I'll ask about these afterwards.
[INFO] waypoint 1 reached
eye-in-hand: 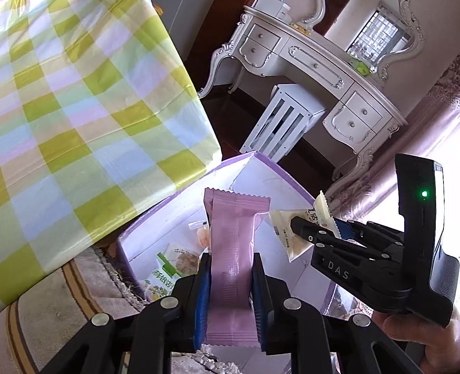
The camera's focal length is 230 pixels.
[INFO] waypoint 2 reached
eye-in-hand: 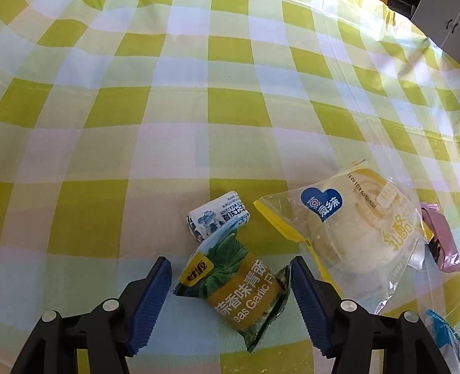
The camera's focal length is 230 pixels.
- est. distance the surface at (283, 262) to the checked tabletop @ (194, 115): 0.137 metres
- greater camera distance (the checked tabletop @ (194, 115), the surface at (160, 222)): the checked tabletop @ (194, 115)
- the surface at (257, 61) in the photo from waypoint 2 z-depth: 0.245 metres
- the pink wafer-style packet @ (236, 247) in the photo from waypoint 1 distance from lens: 0.112 metres
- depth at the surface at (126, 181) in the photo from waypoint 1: 0.223 metres
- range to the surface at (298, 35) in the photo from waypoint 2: 0.275 metres
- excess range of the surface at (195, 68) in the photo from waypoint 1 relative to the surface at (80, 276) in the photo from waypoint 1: 1.393 metres
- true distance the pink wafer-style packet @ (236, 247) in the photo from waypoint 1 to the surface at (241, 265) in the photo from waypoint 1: 0.009 metres
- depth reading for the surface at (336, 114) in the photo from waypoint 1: 1.111 metres
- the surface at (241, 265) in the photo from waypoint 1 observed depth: 0.107 metres
